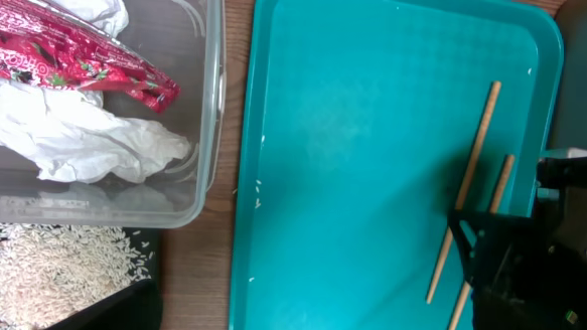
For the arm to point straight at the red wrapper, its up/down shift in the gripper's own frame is 4.7cm up.
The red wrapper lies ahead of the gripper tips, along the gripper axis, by 15.8cm.
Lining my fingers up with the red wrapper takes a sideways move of 15.5cm left.
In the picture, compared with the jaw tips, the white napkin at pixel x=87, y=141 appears higher.
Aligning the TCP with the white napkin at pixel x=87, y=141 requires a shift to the left.
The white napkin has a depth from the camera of 24.3cm.
